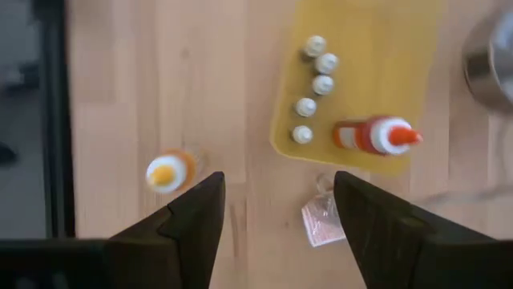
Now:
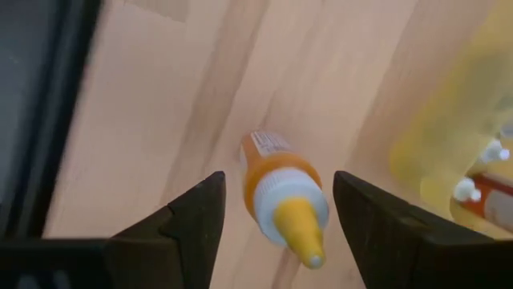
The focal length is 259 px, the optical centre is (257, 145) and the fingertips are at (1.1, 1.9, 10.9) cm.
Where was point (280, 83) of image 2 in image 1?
[182, 114]
